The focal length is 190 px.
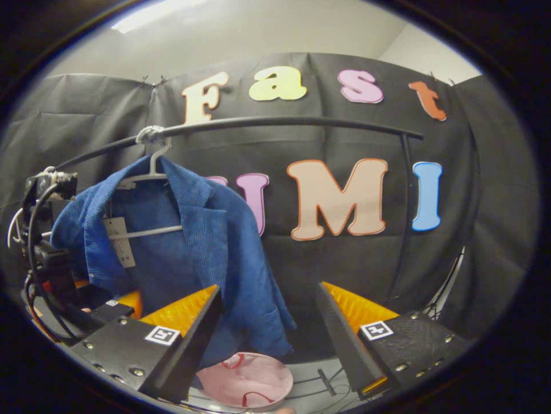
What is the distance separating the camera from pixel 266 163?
636 mm

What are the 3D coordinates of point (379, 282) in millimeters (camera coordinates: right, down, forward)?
(419, 336, 593)

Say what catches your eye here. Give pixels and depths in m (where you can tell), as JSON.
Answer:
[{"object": "rail", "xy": [288, 122], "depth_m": 0.264}, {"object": "bright light strip", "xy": [156, 12]}, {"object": "white room wall", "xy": [426, 49]}]

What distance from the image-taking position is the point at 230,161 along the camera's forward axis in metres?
0.663

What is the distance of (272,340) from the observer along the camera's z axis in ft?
1.155

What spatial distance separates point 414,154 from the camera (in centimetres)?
53.3

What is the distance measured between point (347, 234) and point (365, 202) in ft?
0.474

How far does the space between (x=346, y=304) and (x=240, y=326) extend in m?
0.396

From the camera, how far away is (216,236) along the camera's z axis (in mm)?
290

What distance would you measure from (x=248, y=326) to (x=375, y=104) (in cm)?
96.6

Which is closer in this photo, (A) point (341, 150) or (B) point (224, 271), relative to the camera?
(B) point (224, 271)

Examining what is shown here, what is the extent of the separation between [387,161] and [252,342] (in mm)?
776

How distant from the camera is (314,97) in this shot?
0.607 meters

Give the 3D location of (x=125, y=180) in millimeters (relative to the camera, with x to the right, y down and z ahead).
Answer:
(-228, -49, 210)

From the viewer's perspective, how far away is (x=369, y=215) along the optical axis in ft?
1.903

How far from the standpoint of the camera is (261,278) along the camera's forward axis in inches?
13.84

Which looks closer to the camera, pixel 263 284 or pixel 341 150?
pixel 263 284

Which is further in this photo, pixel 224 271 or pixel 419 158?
pixel 419 158
